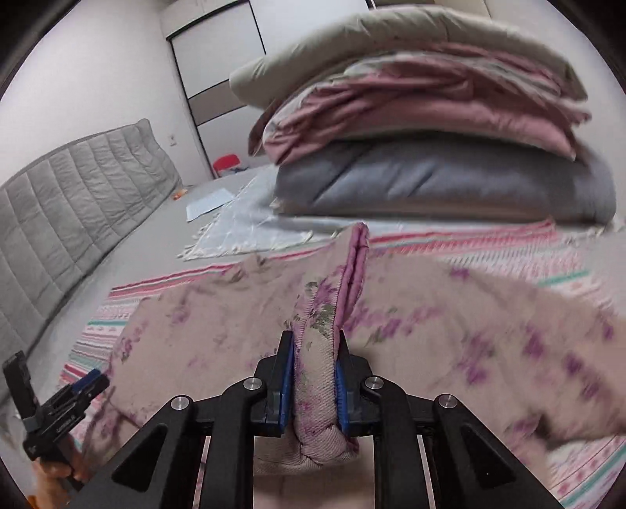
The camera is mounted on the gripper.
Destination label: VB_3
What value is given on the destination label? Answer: The destination label is VB_3.
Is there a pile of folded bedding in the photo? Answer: Yes, there is a pile of folded bedding.
How far is the floral padded garment at column 219, row 337 from the spot at pixel column 307, row 204? Tell me briefly. Answer: Somewhere around 31.7 cm.
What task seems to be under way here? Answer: Handling or folding floral fabric
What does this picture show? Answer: A black gripper pinches a fold of floral fabric on a bed, with a stack of folded bedding behind it and a second gripper at the left.
